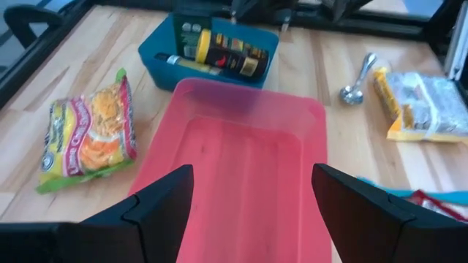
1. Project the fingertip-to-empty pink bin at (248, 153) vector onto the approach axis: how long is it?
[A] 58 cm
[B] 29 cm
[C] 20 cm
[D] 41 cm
[C] 20 cm
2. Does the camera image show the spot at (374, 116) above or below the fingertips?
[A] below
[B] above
[B] above
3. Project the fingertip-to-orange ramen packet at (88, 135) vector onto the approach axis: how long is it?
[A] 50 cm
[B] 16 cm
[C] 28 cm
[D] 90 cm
[B] 16 cm
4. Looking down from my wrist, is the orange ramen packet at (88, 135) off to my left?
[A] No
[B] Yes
[B] Yes
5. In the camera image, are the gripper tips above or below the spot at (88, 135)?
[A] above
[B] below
[B] below
